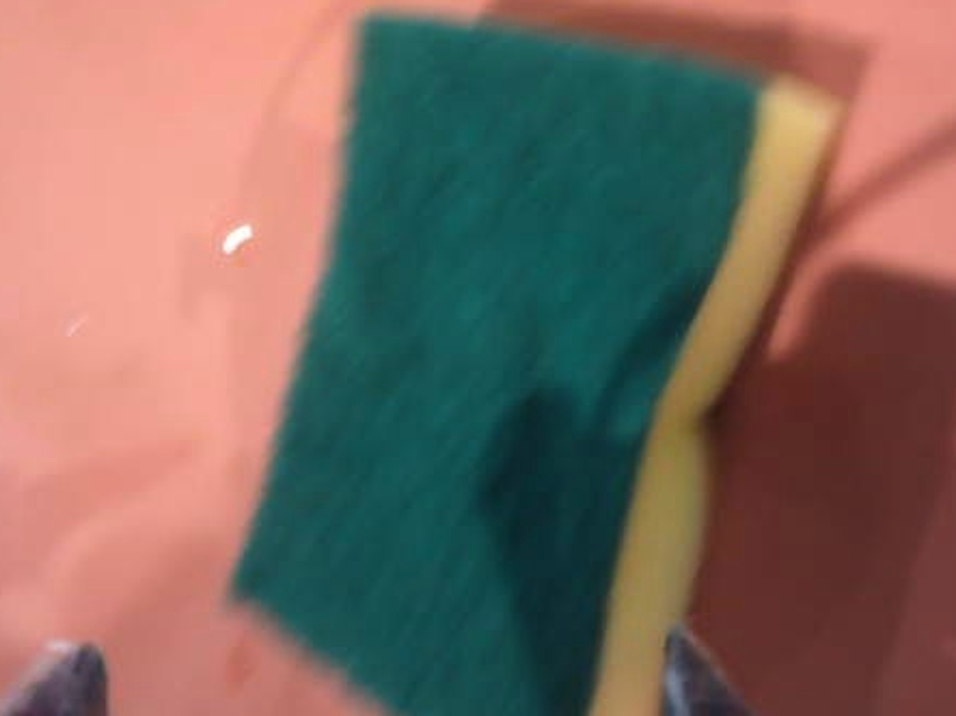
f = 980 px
- remaining gripper advance to the sponge seen at (475,535) (m): 0.037
- sideways alignment to the sponge seen at (475,535) (m; use signs: + is right): 0.007
